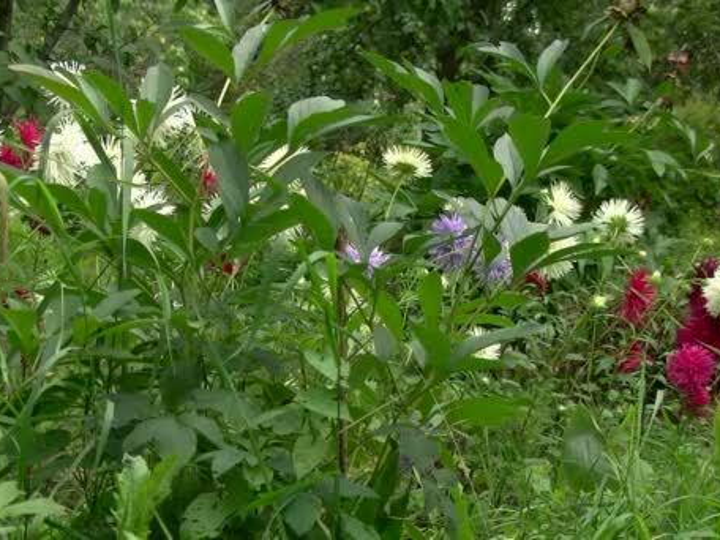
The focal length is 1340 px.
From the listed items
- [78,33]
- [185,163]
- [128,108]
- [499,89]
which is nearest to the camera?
[128,108]

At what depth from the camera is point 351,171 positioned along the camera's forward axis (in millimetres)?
5110

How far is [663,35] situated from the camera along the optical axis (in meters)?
7.25

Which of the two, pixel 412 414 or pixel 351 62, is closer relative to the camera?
pixel 412 414

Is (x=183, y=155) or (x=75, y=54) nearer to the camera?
(x=183, y=155)

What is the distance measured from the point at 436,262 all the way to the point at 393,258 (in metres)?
0.61

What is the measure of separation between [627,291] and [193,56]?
10251 mm

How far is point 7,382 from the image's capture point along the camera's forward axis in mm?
1558

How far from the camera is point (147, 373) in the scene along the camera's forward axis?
5.84ft

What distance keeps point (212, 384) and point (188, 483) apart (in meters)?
0.14

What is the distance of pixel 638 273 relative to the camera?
110 inches

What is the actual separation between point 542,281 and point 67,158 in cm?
110

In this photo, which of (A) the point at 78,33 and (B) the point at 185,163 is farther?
(A) the point at 78,33

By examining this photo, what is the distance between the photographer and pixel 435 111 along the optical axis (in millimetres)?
1872

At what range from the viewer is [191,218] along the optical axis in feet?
5.34

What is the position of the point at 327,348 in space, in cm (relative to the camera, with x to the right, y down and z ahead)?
(-4, 11, 181)

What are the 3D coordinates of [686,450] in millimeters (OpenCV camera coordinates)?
(610, 338, 2517)

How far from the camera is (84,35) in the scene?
4.87 meters

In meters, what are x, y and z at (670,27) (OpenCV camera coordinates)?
(1.70, -1.33, 7.39)

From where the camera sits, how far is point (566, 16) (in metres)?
7.01

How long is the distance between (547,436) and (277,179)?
1.19 m

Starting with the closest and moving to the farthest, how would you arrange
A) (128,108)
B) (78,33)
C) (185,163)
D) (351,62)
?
(128,108)
(185,163)
(78,33)
(351,62)

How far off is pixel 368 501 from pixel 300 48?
7.66m
